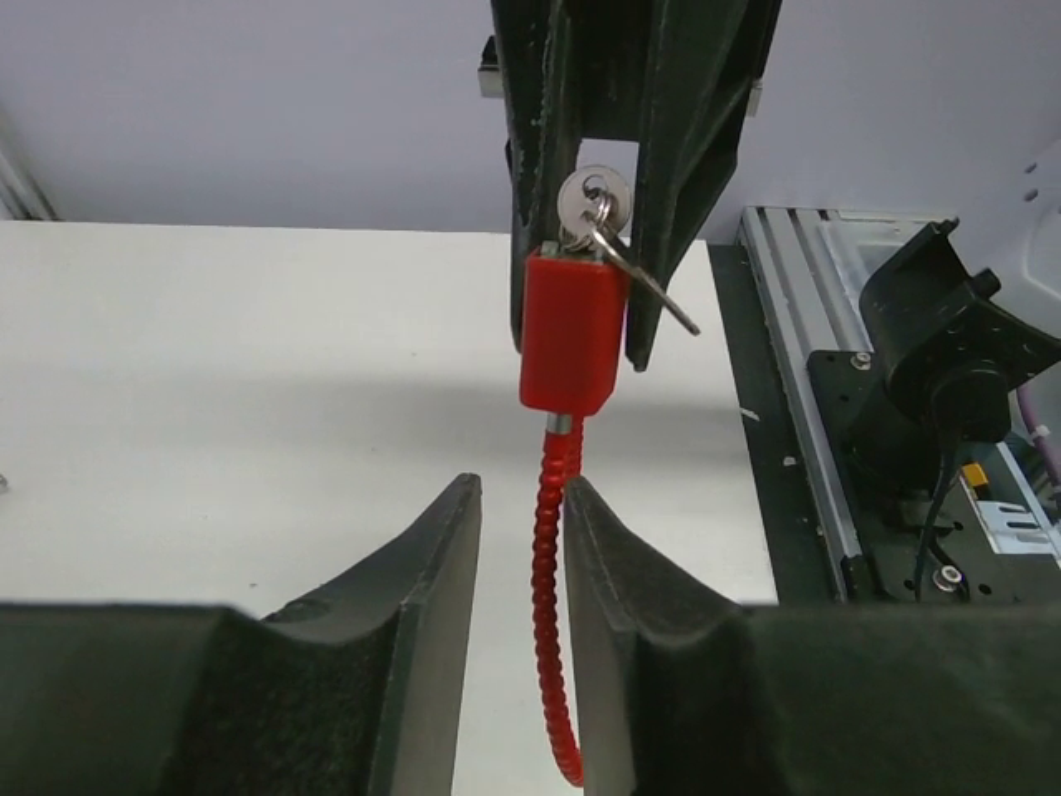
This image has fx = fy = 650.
| the red lock located at (x=572, y=297) end-to-end length | 2.9 centimeters |
| the red lock located at (x=572, y=297) width estimate | 1.9 centimeters |
